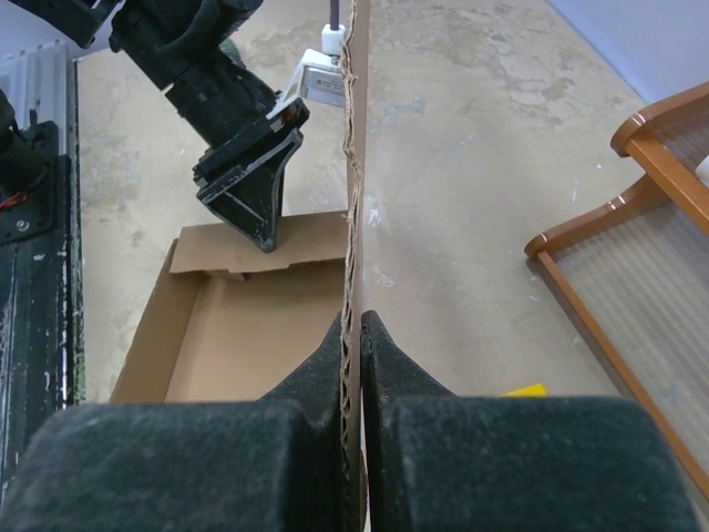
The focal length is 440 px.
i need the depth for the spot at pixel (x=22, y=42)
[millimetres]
705
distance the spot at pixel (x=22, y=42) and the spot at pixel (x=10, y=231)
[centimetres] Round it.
38
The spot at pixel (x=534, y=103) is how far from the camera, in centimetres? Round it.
54
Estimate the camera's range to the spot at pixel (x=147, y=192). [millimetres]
554
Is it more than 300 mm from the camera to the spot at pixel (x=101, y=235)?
Yes
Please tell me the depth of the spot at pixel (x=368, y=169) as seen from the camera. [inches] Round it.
21
